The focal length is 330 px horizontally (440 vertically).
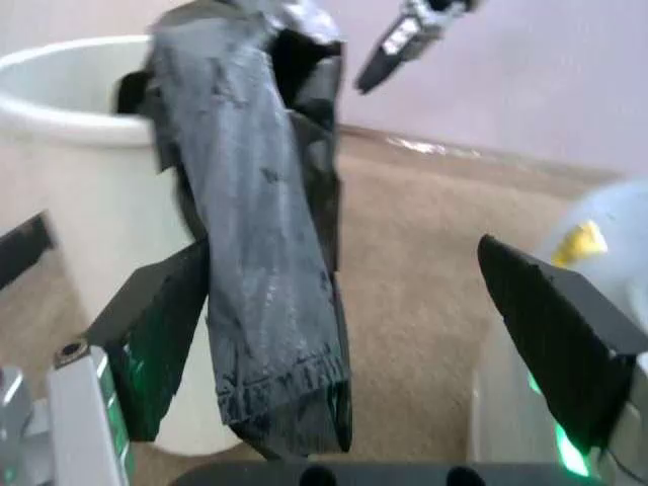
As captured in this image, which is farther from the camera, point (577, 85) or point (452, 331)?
point (577, 85)

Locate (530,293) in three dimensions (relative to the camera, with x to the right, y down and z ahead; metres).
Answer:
(0.061, 0.010, 0.097)

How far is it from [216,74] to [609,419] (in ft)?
0.477

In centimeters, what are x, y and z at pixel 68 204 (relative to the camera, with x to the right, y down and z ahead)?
(-16.0, -2.1, 20.3)

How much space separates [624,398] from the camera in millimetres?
73

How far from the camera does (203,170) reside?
129 mm

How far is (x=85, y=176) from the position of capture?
190 millimetres

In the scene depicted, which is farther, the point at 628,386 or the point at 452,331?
the point at 452,331

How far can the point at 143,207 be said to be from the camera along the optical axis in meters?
0.201

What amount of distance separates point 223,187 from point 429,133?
91.1 cm

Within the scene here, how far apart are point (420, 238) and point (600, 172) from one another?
602 mm

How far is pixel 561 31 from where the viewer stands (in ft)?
2.468

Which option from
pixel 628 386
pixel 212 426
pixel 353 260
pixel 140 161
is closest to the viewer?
pixel 628 386

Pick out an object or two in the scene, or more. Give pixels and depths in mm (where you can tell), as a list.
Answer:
- garbage bag [264,253]
- trash bin [72,182]: 194 mm

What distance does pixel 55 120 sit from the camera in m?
0.175

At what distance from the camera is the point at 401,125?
94.7 cm

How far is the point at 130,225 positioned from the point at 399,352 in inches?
13.61

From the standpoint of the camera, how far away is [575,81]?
785mm
